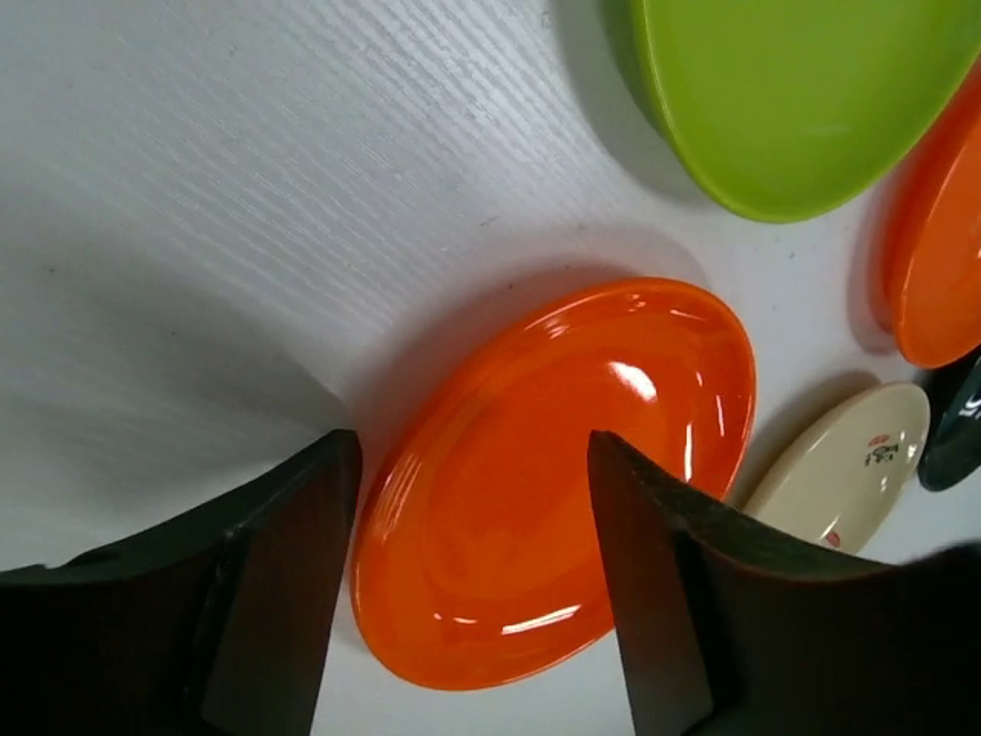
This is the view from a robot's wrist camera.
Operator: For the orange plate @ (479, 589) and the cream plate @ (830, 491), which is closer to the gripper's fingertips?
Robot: The orange plate.
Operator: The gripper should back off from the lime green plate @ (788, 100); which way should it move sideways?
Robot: Left.
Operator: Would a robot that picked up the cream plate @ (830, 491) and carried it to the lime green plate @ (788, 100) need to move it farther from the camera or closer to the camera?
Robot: Closer.
